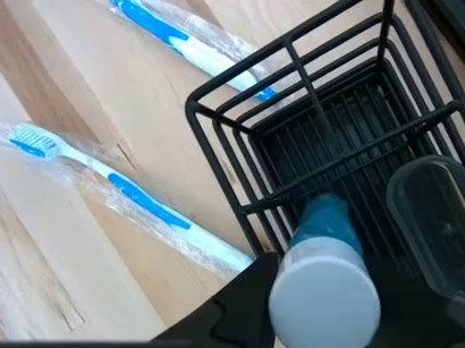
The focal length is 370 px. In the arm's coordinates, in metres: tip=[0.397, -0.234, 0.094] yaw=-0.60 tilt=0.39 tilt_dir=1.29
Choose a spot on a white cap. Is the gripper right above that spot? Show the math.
White cap: pixel (323, 288)
Where the gripper would land: (318, 267)
Gap right in the picture: about 0.002 m
Gap up in the picture: about 0.002 m
Picture right, in the arm's axes = (cos(yaw), sin(yaw)) = (cos(-0.60), sin(-0.60)) = (0.825, -0.565)
Picture up, in the arm's axes = (-sin(yaw), cos(yaw)) = (0.565, 0.825)
Move = gap right * picture right + gap up * picture up = 0.002 * (0.825, -0.565) + 0.002 * (0.565, 0.825) = (0.003, 0.001) m
New position = tip + move = (0.397, -0.234) + (0.003, 0.001) = (0.400, -0.233) m
Distance to move = sqrt(0.003^2 + 0.001^2) = 0.003 m
Lined up (within 0.02 m)? 0.003 < 0.02, so yes
